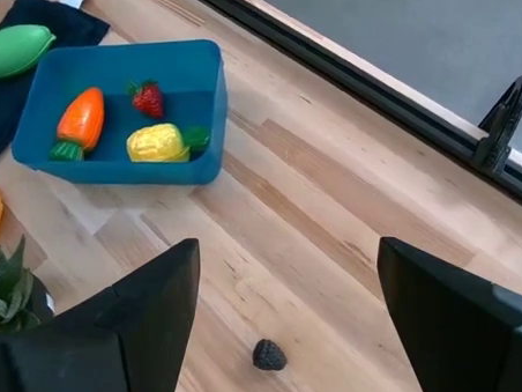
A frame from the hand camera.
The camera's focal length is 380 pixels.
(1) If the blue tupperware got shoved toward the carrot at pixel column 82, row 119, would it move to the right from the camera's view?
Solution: No.
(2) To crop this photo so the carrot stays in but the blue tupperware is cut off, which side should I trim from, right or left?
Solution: Right.
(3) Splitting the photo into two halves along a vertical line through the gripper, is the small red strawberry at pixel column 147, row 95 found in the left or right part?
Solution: Left.
